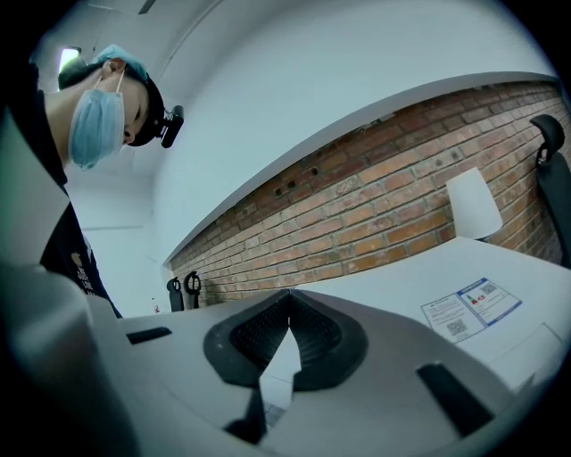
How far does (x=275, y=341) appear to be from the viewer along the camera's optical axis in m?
0.085

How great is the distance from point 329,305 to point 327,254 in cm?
46.8

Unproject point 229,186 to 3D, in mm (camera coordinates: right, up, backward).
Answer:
(-279, 180, -596)

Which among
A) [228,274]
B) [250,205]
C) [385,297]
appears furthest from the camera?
[228,274]

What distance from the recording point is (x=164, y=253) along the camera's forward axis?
57.45 inches

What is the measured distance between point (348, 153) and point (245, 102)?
0.581 metres

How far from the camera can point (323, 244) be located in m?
0.529

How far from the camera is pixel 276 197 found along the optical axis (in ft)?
2.084

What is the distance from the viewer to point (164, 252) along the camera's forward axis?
1.445 meters

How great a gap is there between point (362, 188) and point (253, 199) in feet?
1.725

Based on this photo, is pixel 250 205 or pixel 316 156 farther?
pixel 250 205

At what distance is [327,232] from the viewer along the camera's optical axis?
518 millimetres

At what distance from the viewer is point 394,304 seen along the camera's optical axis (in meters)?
0.180

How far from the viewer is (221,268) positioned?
35.77 inches

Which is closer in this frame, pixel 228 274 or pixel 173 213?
pixel 228 274

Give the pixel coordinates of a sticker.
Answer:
(470, 309)

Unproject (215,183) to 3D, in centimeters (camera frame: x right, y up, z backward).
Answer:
(-39.6, 22.0, -66.1)

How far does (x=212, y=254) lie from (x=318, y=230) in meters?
0.861
